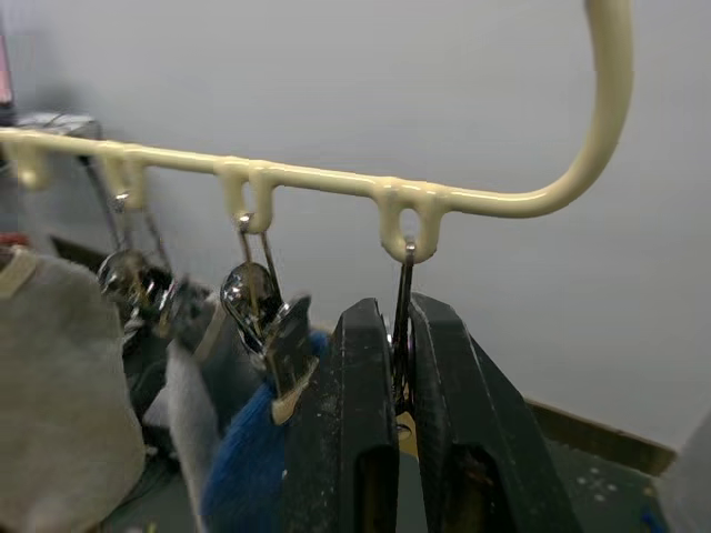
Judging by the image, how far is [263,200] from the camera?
0.121 metres

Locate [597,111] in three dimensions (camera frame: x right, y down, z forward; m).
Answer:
(0.049, -0.031, 0.087)

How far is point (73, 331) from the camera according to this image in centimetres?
21.1

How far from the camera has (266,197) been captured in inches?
4.74

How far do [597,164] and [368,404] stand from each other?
0.222 ft

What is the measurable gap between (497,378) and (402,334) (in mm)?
26

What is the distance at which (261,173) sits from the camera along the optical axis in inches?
4.53

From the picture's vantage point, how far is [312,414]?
65 mm

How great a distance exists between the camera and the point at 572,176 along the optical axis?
3.65 inches

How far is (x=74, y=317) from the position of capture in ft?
0.682

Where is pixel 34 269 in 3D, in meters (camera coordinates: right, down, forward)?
(-0.142, 0.003, 0.191)

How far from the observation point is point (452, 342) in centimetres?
7.7

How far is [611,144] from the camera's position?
0.283 ft

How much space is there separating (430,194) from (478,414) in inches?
2.12

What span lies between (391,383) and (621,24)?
2.98 inches

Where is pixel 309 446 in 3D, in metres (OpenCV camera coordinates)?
(-0.006, 0.026, 0.061)
